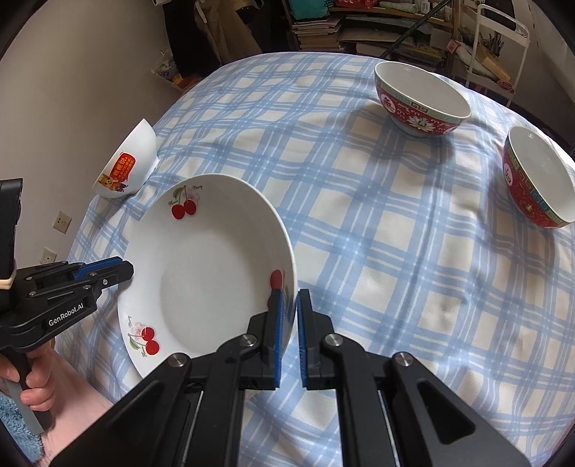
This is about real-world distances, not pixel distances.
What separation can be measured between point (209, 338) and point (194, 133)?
0.263 metres

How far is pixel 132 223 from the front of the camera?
9.69 inches

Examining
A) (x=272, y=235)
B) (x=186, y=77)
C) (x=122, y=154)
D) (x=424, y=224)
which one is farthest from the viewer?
(x=186, y=77)

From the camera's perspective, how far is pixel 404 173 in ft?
0.590

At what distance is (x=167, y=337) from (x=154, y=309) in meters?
0.030

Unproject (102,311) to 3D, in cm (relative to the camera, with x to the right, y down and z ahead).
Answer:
(-23.5, 9.8, 20.4)

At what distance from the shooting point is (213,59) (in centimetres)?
77.0

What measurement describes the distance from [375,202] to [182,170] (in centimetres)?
21.7

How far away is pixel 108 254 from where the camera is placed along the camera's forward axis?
0.242 metres

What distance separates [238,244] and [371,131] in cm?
17.0

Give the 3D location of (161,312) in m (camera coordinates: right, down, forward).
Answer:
(-0.115, 0.071, 0.175)

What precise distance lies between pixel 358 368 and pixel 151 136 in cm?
35.9

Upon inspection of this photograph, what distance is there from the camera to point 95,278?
133 millimetres

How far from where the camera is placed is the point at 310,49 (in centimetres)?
76.2

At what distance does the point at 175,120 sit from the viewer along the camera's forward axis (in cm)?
34.1

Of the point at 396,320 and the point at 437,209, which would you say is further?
the point at 437,209

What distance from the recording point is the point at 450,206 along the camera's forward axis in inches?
6.27

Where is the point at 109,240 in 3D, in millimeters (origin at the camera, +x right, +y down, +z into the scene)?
(-255, 9, 251)

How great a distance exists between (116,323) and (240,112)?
311mm

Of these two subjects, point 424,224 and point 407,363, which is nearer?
point 407,363

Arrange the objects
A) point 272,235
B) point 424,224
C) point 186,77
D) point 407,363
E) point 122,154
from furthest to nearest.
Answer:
point 186,77
point 122,154
point 424,224
point 272,235
point 407,363

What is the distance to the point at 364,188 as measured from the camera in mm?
184

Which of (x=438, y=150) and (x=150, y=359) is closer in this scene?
(x=150, y=359)
